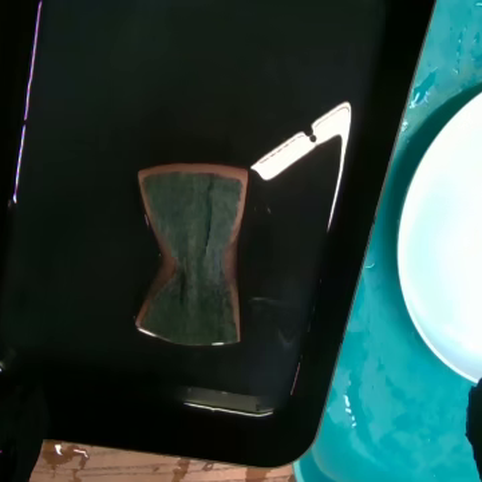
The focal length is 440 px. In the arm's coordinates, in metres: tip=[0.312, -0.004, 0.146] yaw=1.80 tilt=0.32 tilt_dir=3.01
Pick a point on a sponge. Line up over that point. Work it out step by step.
Sponge: at (193, 255)
Going straight down, the gripper lands at: (227, 268)
Error right in the picture ~ -0.017 m
Error up in the picture ~ 0.007 m
Picture right, in the arm's axes = (cos(yaw), sin(yaw)) = (cos(1.80), sin(1.80)) = (-0.227, 0.974)
Picture up, in the arm's axes = (-sin(yaw), cos(yaw)) = (-0.974, -0.227)
Move = error right * picture right + error up * picture up = -0.017 * (-0.227, 0.974) + 0.007 * (-0.974, -0.227) = (-0.003, -0.018) m
Target = tip + move = (0.312, -0.004) + (-0.003, -0.018) = (0.309, -0.022) m
Distance to move = sqrt((-0.003)**2 + (-0.018)**2) = 0.018 m
Already lined up (within 0.02 m)? 0.018 < 0.02, so yes
